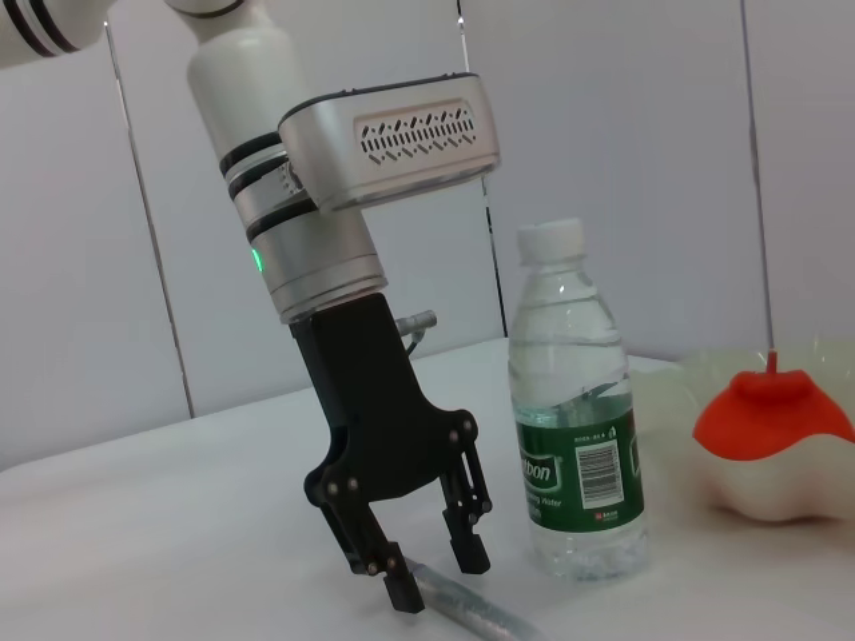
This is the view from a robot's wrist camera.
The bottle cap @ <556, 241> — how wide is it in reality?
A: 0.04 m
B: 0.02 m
B
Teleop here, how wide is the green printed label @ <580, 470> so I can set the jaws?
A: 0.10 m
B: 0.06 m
B
